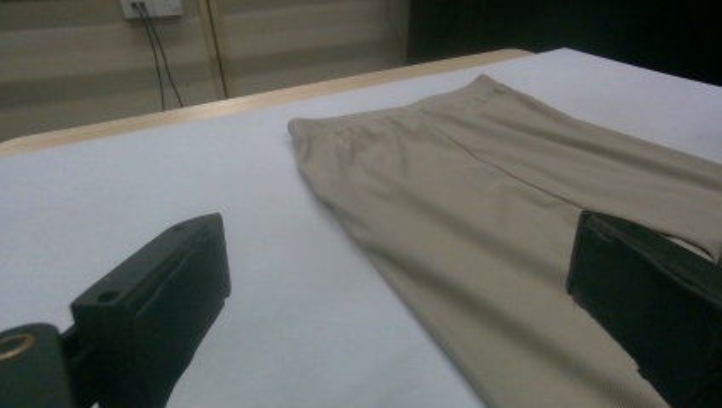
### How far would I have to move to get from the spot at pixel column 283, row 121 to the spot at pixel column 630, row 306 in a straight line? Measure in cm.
~35.0cm

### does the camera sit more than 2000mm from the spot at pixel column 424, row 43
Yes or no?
no

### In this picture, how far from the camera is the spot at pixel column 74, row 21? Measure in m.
Roughly 1.087m.

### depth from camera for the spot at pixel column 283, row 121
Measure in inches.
I'd estimate 14.9in.

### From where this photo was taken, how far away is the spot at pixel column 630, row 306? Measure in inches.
About 2.8in from the camera.

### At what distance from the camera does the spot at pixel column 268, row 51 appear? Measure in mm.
It's 1512mm away.

